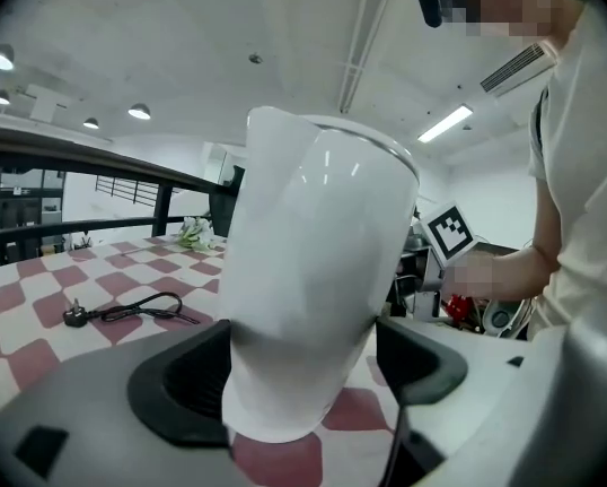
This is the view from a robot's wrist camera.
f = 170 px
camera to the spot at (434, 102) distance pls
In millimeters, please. about 1850mm
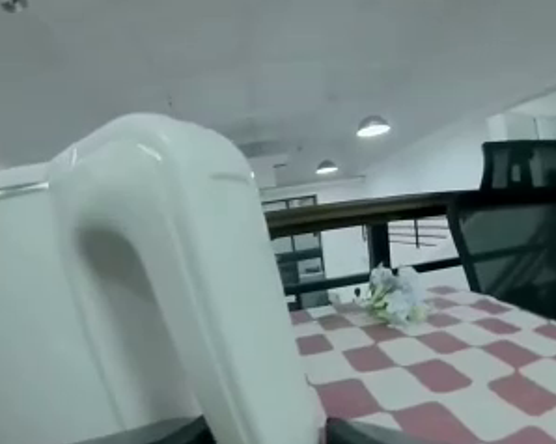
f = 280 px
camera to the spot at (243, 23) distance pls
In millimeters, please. about 3112mm
